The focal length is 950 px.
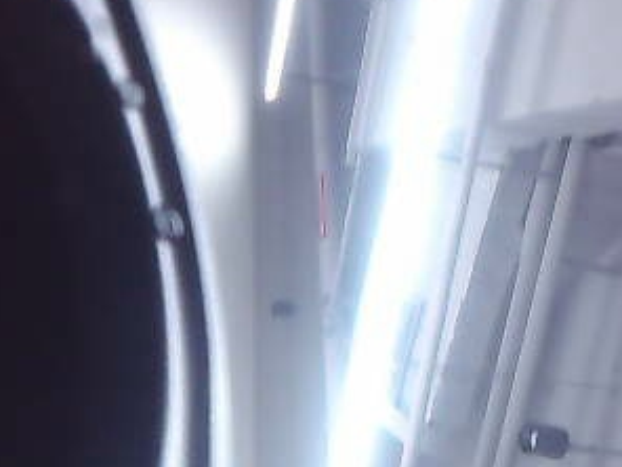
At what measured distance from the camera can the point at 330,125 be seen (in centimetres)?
539.8

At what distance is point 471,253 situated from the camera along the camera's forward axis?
12.725 ft

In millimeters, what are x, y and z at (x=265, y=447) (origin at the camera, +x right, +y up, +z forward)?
(-227, -1069, 4711)

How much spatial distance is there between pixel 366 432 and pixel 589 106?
1.644 m

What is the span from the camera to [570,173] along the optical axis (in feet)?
12.331

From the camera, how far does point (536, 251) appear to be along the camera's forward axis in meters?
3.780

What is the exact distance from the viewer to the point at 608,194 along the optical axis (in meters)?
3.783

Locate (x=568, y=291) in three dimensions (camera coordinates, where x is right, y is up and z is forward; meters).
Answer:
(1.022, -0.231, 3.807)

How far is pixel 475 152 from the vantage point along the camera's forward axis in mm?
3935

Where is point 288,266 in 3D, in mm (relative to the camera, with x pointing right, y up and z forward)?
(-120, -177, 5183)

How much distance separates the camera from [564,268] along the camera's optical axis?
3.778m

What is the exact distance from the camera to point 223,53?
5.706 metres

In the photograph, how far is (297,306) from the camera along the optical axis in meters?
5.053
